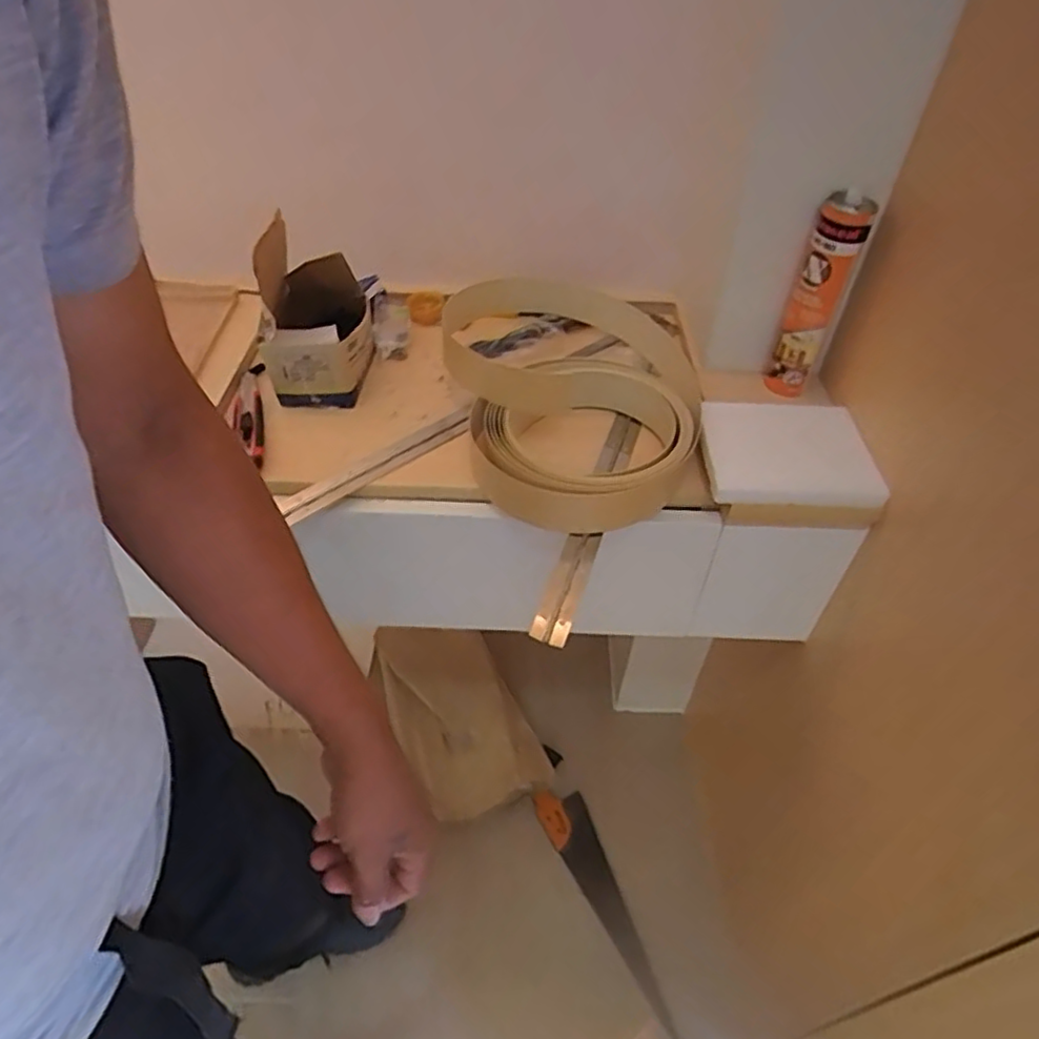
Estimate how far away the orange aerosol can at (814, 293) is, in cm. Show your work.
Opposite edges: (857, 191), (773, 392)
Physical size: about 22.6 cm
Size in pixels = sqrt((857 - 773)^2 + (392 - 191)^2) = 218 px
Focal length: about 670 px
Depth = focal length * physical size / size in pixels = 670 * 22.6 / 218 = 69.5 cm
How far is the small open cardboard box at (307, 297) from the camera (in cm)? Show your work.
Opposite edges: (277, 210), (296, 406)
Physical size: about 21.9 cm
Size in pixels = sqrt((296 - 277)^2 + (406 - 210)^2) = 197 px
Depth = focal length * physical size / size in pixels = 670 * 21.9 / 197 = 74.5 cm
